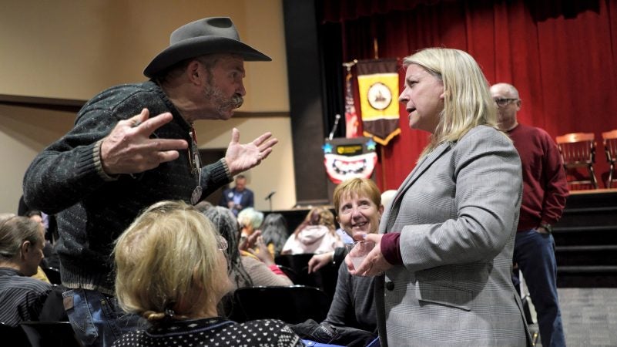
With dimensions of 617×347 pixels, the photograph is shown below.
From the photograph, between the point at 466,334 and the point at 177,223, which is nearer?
the point at 177,223

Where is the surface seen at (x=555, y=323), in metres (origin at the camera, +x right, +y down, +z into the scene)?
(1.41, 0.85, 3.65)

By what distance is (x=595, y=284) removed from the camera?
23.5 ft

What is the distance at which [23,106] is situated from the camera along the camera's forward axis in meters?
8.91

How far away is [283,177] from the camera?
460 inches

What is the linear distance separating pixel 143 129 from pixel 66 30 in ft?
26.5

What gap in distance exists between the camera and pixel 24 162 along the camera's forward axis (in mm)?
8938

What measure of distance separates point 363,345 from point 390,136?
31.1ft

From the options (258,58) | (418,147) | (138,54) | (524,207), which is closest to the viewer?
(258,58)

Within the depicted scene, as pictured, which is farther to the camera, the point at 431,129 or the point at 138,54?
the point at 138,54

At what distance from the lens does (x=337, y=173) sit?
34.4ft

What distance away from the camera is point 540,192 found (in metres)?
3.76

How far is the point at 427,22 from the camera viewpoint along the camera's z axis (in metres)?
11.7

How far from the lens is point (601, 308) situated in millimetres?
5793

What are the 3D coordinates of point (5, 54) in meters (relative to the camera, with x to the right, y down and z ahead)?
(-3.78, -1.49, 8.01)

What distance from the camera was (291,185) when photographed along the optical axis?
1167 cm

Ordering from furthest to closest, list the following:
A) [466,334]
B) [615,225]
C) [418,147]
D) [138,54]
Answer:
1. [418,147]
2. [138,54]
3. [615,225]
4. [466,334]

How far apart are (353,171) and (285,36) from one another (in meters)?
2.97

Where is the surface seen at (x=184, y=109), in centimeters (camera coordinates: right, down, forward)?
(-37, -19, 193)

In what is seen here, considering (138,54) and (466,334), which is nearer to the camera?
(466,334)

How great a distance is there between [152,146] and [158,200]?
35 centimetres

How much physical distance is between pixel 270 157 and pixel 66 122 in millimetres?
3609

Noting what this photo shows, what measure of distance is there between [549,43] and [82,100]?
7751 mm
